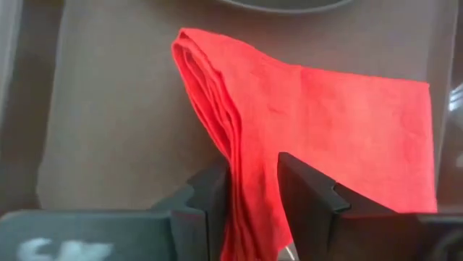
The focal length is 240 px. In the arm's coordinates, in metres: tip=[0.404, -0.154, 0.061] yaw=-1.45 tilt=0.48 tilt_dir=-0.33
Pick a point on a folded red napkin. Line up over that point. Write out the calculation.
Folded red napkin: pixel (347, 130)
Spot straight below the gripper: (253, 170)
Error right in the picture ~ 0.082 m
Error up in the picture ~ 0.022 m
Picture right, in the arm's axes = (cos(yaw), sin(yaw)) = (cos(-1.45), sin(-1.45)) = (0.121, -0.993)
Picture up, in the arm's axes = (-sin(yaw), cos(yaw)) = (0.993, 0.121)
Move = error right * picture right + error up * picture up = 0.082 * (0.121, -0.993) + 0.022 * (0.993, 0.121) = (0.032, -0.079) m
Goal = tip + move = (0.404, -0.154) + (0.032, -0.079) = (0.436, -0.233) m
Length of the move = sqrt(0.032**2 + (-0.079)**2) = 0.085 m
Lined up before the move (within 0.02 m)? 0.085 >= 0.02, so no
